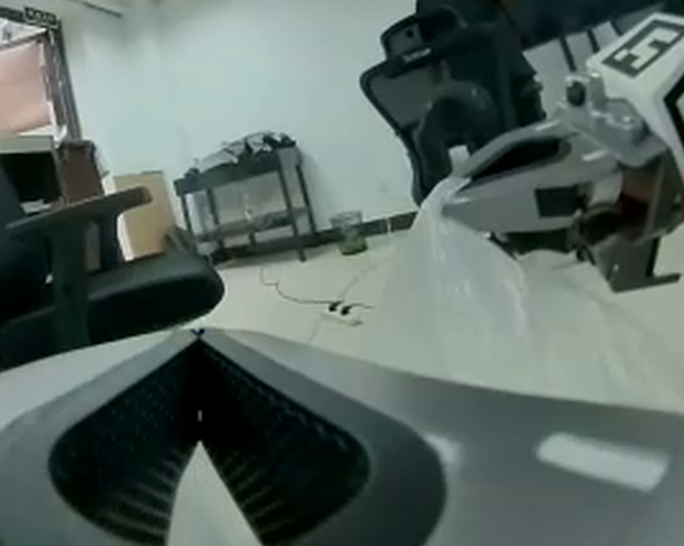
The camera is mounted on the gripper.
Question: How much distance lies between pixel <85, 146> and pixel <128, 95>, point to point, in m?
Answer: 1.91 m

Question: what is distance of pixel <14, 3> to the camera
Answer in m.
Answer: 1.77 m

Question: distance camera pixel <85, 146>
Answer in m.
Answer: 1.42 m

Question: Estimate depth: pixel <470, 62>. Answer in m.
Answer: 1.21 m

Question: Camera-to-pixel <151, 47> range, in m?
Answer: 2.88 m

